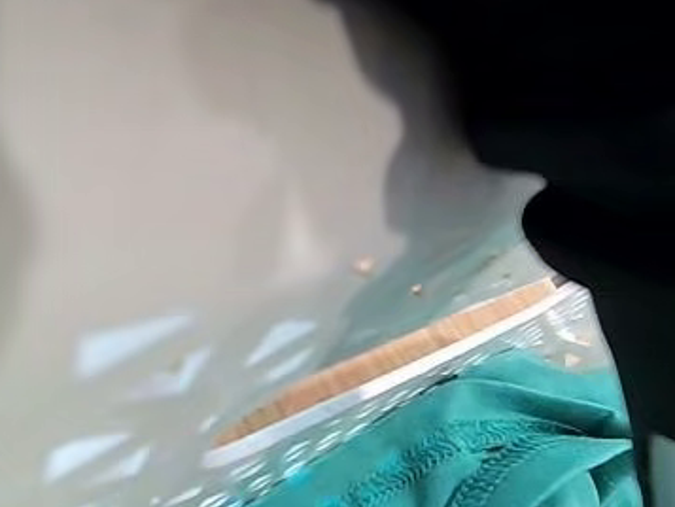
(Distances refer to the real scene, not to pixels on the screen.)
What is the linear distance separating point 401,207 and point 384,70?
0.017 meters

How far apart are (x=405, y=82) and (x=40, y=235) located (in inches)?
1.33

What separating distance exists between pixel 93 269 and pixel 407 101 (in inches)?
1.25

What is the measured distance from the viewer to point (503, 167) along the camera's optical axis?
68 mm

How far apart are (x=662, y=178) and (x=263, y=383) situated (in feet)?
0.179

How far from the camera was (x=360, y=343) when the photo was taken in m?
0.094

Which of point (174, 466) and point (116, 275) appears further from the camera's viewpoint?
point (174, 466)

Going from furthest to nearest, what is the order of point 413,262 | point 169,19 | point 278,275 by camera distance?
point 413,262, point 278,275, point 169,19

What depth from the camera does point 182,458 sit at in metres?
0.087

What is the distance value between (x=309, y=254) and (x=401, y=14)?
2.4 cm

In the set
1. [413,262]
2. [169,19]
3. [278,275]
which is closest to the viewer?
[169,19]

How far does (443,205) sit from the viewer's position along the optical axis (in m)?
0.076

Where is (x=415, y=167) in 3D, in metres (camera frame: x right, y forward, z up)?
(0.008, 0.063, 0.009)

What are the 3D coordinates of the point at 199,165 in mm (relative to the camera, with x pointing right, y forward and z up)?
(-11, 46, 7)

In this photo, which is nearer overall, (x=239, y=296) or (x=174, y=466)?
(x=239, y=296)

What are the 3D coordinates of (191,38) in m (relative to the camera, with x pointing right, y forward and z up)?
(-0.010, 0.042, 0.014)

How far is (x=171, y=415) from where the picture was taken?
7.2 centimetres

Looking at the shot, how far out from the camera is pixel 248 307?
63mm

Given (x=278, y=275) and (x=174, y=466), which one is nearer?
(x=278, y=275)

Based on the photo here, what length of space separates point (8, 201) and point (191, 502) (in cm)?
9.0

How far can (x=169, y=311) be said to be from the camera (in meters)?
0.056

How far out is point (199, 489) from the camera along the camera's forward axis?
0.359 feet

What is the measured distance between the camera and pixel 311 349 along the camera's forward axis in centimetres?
8.3
